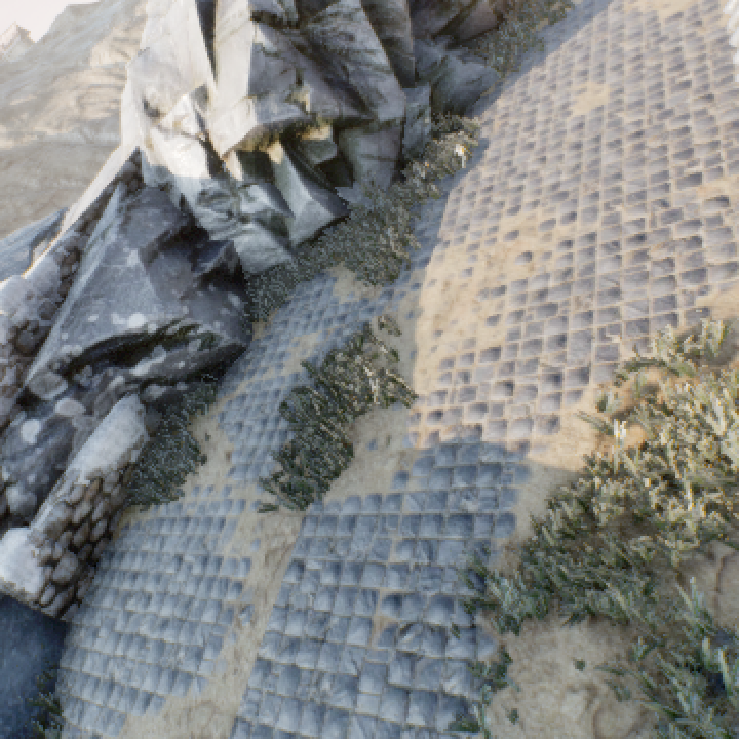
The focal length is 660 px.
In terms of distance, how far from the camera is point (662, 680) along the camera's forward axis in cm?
483

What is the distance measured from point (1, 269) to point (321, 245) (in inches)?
357

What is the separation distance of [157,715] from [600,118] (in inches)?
356

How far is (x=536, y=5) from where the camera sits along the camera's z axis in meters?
12.6

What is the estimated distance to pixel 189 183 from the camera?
11.5 meters

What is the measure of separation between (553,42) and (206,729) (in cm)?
1151

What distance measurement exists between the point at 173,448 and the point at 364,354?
10.8ft

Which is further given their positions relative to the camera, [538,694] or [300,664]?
[300,664]

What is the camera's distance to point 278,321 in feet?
35.1

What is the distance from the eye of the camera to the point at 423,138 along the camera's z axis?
444 inches

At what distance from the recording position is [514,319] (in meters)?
7.67

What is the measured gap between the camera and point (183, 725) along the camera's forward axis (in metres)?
6.60

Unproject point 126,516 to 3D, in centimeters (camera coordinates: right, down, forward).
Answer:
(-359, 211, 950)

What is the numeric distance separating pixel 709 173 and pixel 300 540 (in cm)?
585

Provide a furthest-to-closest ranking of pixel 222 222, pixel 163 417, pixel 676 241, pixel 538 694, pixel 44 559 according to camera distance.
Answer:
pixel 222 222 > pixel 163 417 > pixel 44 559 > pixel 676 241 > pixel 538 694

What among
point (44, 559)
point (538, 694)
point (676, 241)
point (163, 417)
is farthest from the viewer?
point (163, 417)

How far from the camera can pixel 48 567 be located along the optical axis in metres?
8.43

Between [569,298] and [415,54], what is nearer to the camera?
[569,298]

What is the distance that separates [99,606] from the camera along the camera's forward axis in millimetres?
8493

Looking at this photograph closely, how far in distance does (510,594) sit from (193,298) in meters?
7.04

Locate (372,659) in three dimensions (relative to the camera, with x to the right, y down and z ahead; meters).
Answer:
(-0.04, 2.39, 5.98)

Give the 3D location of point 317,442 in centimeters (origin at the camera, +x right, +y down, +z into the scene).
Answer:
(-67, 81, 791)

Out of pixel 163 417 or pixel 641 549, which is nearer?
pixel 641 549
